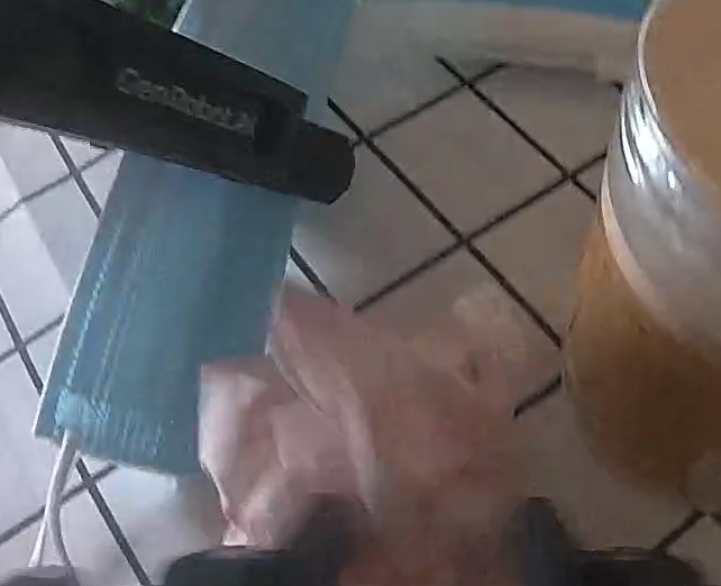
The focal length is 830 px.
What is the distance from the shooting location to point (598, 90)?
0.256 m

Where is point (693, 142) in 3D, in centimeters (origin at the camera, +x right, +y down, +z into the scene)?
(4.8, -2.2, 11.8)

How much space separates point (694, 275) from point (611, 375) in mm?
45

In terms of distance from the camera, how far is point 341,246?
0.764 ft

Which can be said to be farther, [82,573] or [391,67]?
[391,67]

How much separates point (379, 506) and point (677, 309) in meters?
0.058

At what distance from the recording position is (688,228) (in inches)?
4.81

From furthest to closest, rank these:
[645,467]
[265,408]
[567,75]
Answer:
[567,75] → [645,467] → [265,408]

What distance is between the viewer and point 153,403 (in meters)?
0.168

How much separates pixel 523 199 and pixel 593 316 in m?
0.076

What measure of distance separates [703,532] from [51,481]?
0.515 ft

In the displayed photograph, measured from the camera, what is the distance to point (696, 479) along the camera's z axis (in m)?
0.171

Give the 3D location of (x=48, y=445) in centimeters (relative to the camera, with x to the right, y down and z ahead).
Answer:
(-8.0, 3.8, 20.8)

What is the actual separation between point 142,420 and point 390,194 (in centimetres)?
10.4

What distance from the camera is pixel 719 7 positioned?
13.1 centimetres

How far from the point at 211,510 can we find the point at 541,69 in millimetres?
167

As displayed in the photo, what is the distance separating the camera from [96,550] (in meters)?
0.192

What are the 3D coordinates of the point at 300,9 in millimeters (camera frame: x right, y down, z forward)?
(-17, -79, 232)

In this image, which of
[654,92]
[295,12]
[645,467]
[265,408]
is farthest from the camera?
[295,12]

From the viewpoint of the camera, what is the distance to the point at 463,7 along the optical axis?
24.5 cm

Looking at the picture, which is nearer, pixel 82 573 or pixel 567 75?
pixel 82 573

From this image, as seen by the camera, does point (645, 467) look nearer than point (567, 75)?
Yes

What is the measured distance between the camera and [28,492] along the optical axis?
20.2 cm
